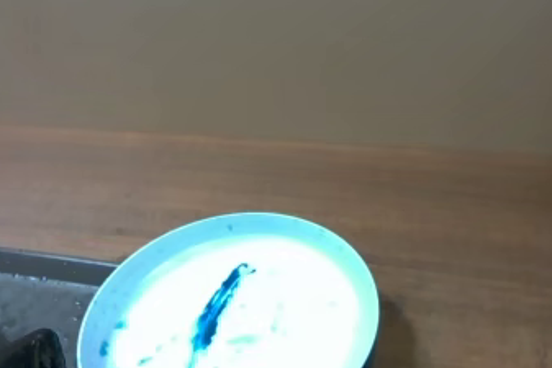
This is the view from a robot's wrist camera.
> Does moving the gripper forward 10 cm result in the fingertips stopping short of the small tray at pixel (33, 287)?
yes
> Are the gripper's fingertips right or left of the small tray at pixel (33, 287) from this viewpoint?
right
